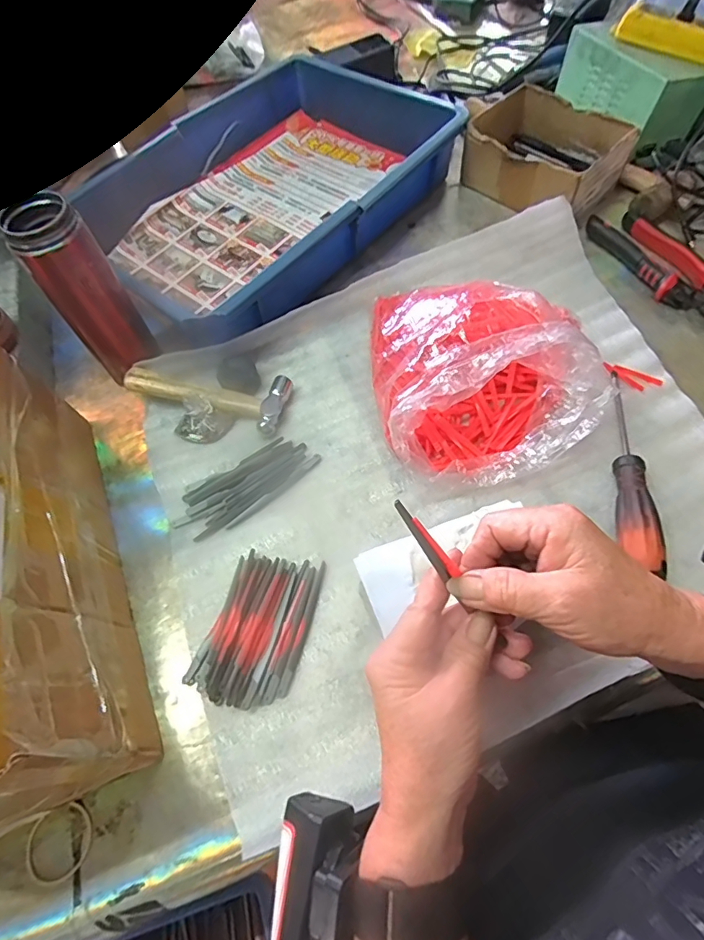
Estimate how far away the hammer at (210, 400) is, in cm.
48.5
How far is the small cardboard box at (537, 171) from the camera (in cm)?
60.0
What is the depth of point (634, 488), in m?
0.404
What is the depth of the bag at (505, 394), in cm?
43.1
